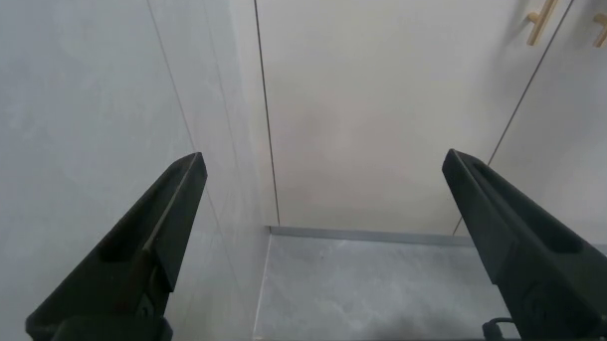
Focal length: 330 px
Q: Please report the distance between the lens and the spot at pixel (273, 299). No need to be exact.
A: Maybe 720 mm.
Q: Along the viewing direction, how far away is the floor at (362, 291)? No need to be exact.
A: Around 737 mm.
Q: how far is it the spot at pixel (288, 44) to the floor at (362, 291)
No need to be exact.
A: Best guess: 561 mm.
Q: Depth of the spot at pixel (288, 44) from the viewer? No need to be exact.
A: Roughly 432 mm from the viewpoint.
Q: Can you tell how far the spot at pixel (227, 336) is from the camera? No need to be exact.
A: The spot at pixel (227, 336) sits about 462 mm away.
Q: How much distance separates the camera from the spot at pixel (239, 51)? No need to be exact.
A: Depth: 452 mm.
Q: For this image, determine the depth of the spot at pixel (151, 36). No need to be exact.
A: 223 mm or so.
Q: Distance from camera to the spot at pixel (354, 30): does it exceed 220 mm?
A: Yes
